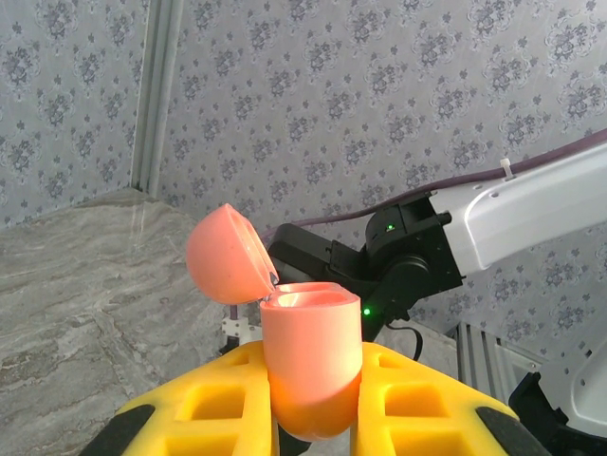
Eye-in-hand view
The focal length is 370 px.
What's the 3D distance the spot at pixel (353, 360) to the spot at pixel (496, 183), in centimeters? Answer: about 25.1 cm
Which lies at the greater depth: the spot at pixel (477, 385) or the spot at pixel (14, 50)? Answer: the spot at pixel (477, 385)
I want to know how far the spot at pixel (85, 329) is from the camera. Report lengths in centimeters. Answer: about 44.3 cm
